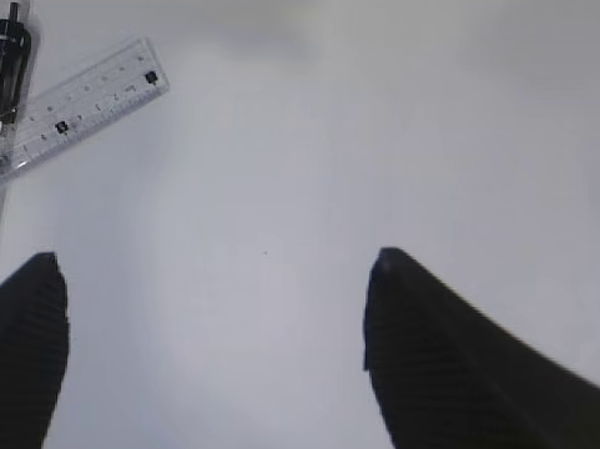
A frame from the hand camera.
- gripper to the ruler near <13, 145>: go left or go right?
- Left.
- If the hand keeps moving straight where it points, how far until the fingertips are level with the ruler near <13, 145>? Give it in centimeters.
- 17.5 centimetres.
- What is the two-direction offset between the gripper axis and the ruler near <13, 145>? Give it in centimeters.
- Left: 9.5 centimetres, down: 5.3 centimetres.
